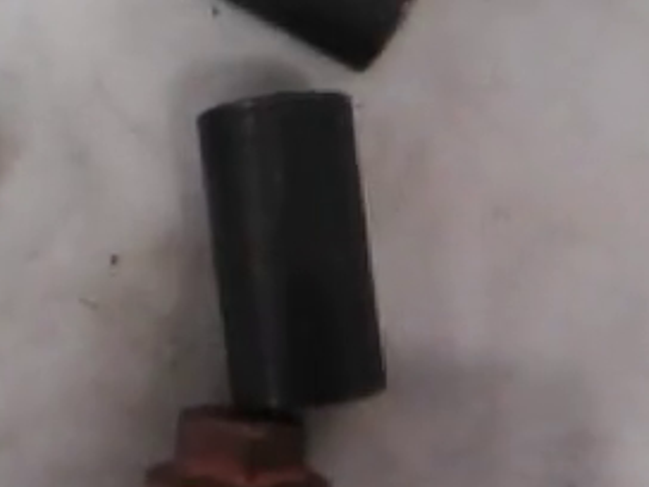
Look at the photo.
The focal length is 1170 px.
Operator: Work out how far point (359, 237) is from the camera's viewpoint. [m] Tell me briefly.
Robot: Somewhere near 0.126 meters.
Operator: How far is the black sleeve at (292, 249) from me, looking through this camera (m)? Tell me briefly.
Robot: It's 0.122 meters away.
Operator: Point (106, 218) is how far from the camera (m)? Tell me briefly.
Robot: About 0.134 meters from the camera.
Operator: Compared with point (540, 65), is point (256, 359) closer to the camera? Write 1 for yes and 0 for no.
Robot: 1
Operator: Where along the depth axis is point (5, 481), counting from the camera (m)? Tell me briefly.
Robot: Roughly 0.130 meters from the viewpoint.
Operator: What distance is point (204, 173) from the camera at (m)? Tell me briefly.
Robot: 0.128 meters.
